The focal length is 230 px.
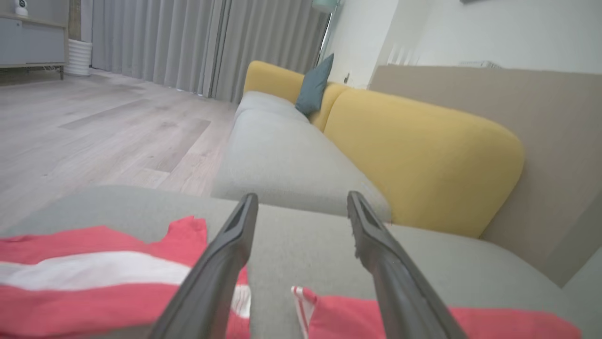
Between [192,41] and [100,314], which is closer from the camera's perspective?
[100,314]

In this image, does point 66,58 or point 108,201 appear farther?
point 66,58

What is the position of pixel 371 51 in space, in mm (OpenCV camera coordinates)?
(580, -1058, 1875)

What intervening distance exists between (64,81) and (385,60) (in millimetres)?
2946

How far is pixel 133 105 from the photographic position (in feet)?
6.67

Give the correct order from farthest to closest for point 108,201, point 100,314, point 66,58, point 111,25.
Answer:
point 111,25, point 66,58, point 108,201, point 100,314

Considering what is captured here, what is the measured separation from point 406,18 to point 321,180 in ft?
5.53

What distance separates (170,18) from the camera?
2920 mm

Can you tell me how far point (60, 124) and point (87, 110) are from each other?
0.38 meters

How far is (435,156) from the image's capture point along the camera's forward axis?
688mm

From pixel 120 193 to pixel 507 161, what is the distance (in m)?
0.97

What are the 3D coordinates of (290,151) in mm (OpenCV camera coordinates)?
(-40, -106, 853)

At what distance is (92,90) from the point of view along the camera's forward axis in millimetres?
2081

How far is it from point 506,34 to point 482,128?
92.3cm

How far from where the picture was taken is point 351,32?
2.40 metres

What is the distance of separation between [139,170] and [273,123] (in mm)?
708

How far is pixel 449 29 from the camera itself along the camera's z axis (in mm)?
1474

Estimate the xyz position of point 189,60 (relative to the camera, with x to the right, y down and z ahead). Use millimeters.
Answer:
(-1561, -1677, 3165)

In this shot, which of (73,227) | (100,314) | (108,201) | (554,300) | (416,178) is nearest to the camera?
(100,314)

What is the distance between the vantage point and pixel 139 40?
2949mm

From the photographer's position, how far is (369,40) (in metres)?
1.95

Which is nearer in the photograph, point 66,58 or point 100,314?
point 100,314

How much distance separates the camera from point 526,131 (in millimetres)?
739
